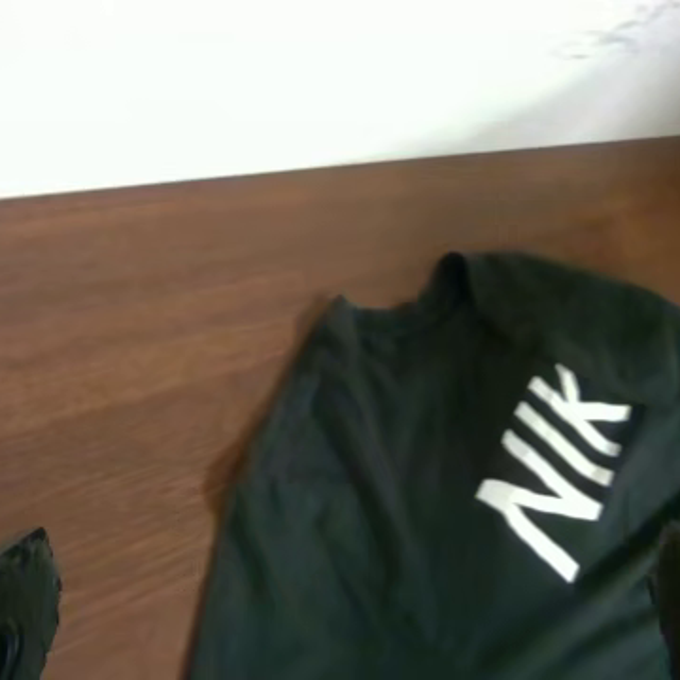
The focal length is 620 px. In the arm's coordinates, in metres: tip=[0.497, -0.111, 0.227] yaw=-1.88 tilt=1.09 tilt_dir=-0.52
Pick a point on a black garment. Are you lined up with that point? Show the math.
Black garment: pixel (535, 414)
Where the gripper would land if lowered straight down: (159, 679)
Offset right in the image ≈ 0.232 m
Offset up in the image ≈ 0.180 m
Image right, in the arm's axes = (cos(yaw), sin(yaw)) = (cos(-1.88), sin(-1.88)) = (-0.304, -0.953)
Image up, in the arm's axes = (-sin(yaw), cos(yaw)) = (0.953, -0.304)
Move = offset right × image right + offset up × image up = 0.232 × (-0.304, -0.953) + 0.180 × (0.953, -0.304) = (0.101, -0.276) m
Target = tip + move = (0.497, -0.111) + (0.101, -0.276) = (0.598, -0.387) m
Distance to move = √(0.101² + (-0.276)²) = 0.294 m
Lined up (within 0.02 m)? 0.294 ≥ 0.02, so no
